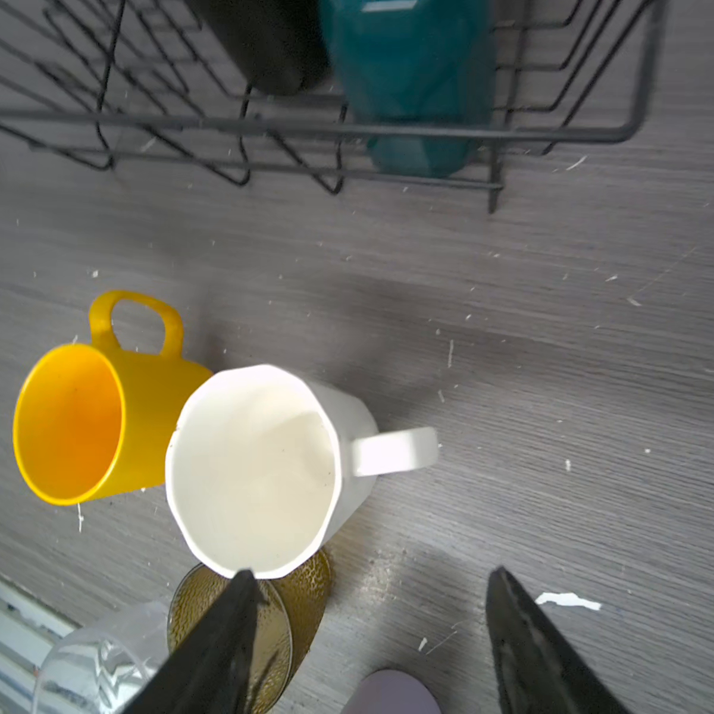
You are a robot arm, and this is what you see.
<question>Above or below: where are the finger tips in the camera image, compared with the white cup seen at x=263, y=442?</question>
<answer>below</answer>
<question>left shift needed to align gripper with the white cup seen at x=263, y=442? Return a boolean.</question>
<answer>true</answer>
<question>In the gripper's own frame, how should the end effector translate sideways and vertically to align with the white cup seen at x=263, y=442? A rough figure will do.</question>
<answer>6 centimeters left and 6 centimeters down</answer>
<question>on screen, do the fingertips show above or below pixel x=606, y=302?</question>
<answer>below</answer>
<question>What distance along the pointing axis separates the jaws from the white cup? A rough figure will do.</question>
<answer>about 13 centimeters</answer>
